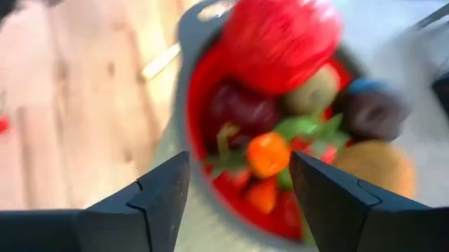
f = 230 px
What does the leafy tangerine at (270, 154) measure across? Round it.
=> Approx. 0.04m.
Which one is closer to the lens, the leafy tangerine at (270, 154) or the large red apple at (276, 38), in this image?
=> The large red apple.
